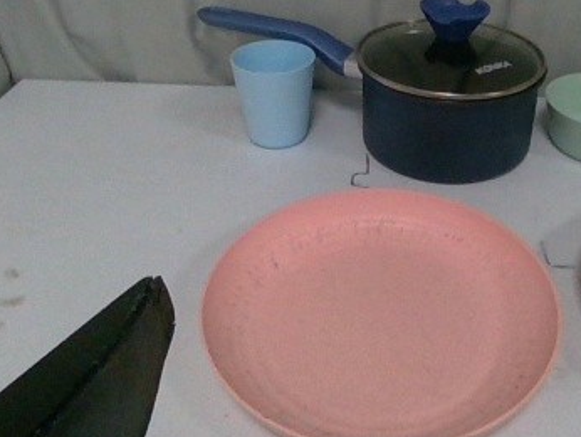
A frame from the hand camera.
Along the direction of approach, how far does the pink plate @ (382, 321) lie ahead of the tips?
24.4 centimeters.
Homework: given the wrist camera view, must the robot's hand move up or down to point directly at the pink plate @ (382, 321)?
Down.
